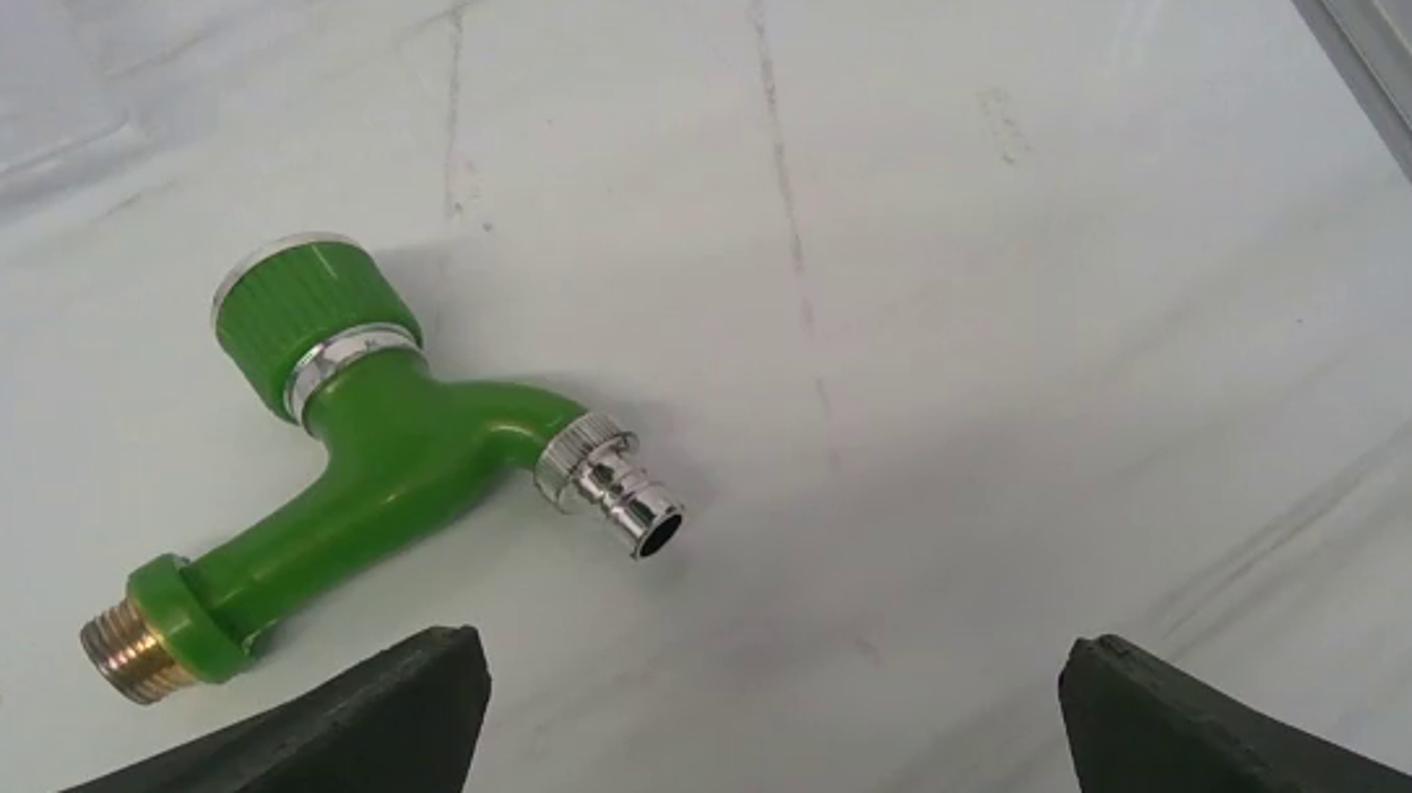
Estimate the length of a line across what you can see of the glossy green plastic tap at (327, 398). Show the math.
True span: about 7.2 cm
Opposite edges: (281, 242), (376, 561)
Apparent span = sqrt((376 - 281)^2 + (561 - 242)^2) = 333 px
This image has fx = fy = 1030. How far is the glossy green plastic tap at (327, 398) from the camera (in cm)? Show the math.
Distance = focal length * true span / apparent span = 1030 * 7.2 / 333 = 22.3 cm
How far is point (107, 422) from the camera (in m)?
0.239
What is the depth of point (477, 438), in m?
0.213
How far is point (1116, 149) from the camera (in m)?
0.288
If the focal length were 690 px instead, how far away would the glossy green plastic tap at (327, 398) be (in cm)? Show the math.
Distance = focal length * true span / apparent span = 690 * 7.2 / 333 = 14.9 cm
